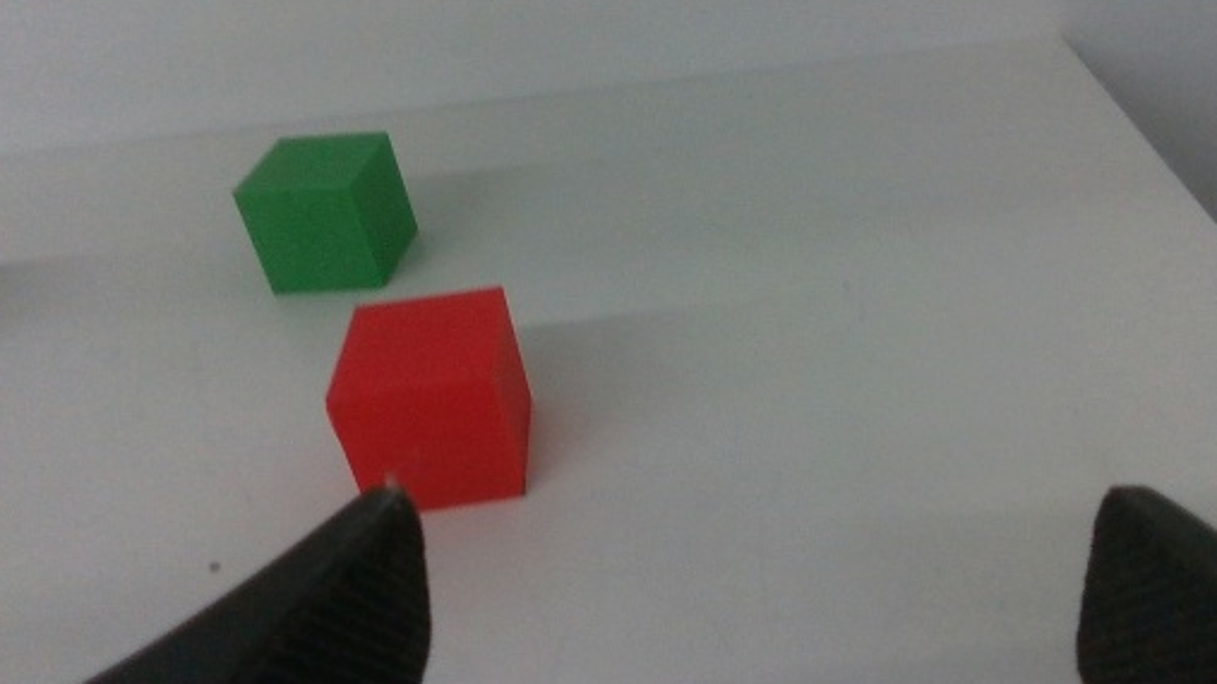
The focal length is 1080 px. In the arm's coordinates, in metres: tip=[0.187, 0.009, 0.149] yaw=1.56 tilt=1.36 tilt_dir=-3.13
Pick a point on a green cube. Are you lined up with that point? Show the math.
Green cube: at (322, 212)
Where the gripper would land if lowered vertically: below the picture
Offset right in the picture ~ -0.171 m
Offset up in the picture ~ 0.310 m
Picture right, in the arm's axes = (cos(yaw), sin(yaw)) = (cos(1.56), sin(1.56)) = (0.011, 1.000)
Picture up, in the arm's axes = (-sin(yaw), cos(yaw)) = (-1.000, 0.011)
Move = offset right * picture right + offset up * picture up = -0.171 * (0.011, 1.000) + 0.310 * (-1.000, 0.011) = (-0.312, -0.168) m
Target = tip + move = (0.187, 0.009) + (-0.312, -0.168) = (-0.125, -0.159) m
Length of the move = sqrt((-0.312)**2 + (-0.168)**2) = 0.354 m
Lined up (within 0.02 m)? 0.354 >= 0.02, so no
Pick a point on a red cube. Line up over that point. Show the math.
Red cube: at (430, 399)
Where the gripper would land if lowered vertically: below the picture
Offset right in the picture ~ -0.095 m
Offset up in the picture ~ 0.168 m
Picture right, in the arm's axes = (cos(yaw), sin(yaw)) = (cos(1.56), sin(1.56)) = (0.011, 1.000)
Picture up, in the arm's axes = (-sin(yaw), cos(yaw)) = (-1.000, 0.011)
Move = offset right * picture right + offset up * picture up = -0.095 * (0.011, 1.000) + 0.168 * (-1.000, 0.011) = (-0.169, -0.093) m
Target = tip + move = (0.187, 0.009) + (-0.169, -0.093) = (0.018, -0.084) m
Length of the move = sqrt((-0.169)**2 + (-0.093)**2) = 0.193 m
Lined up before the move (within 0.02 m)? 0.193 >= 0.02, so no
